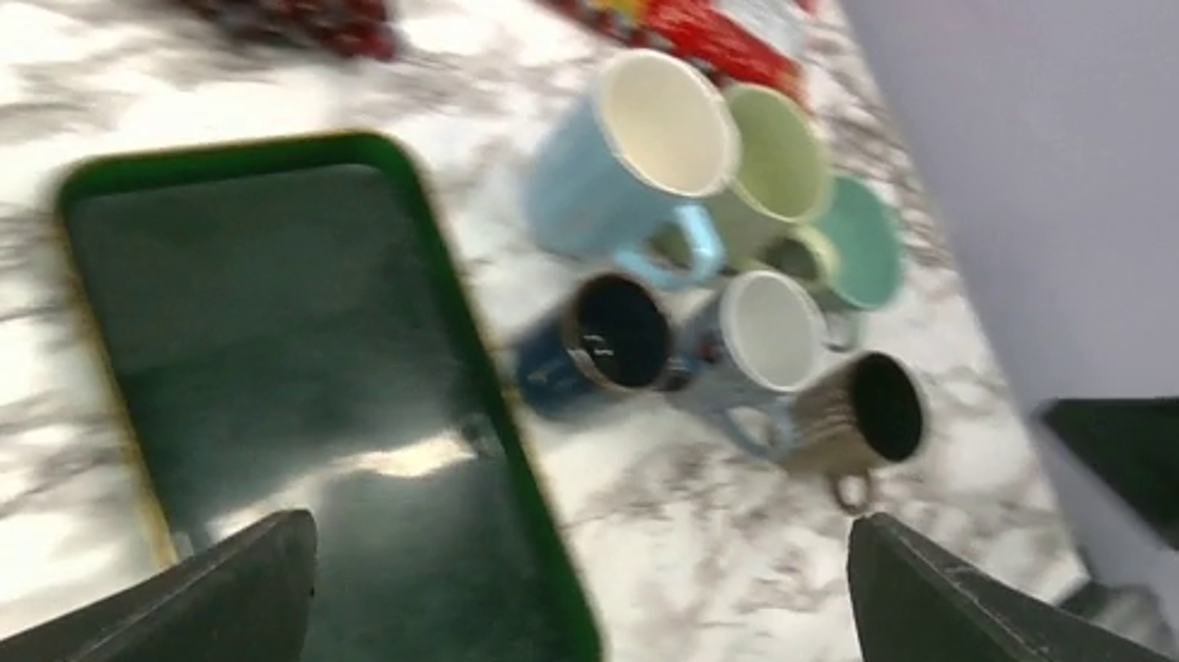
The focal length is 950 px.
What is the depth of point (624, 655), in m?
0.514
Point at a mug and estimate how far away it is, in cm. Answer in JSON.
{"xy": [631, 165], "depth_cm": 45.8}
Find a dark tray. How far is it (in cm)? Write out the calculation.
Pixel: (283, 322)
Opposite edges: (159, 517), (500, 386)
Span in pixels = √((500 - 159)² + (517 - 386)²) = 365 px
Actual span ≈ 17.5 cm
Distance = focal length × actual span / span in pixels = 950 × 17.5 / 365 = 45.5 cm
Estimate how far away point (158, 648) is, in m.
0.099
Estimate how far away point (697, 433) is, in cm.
58.1
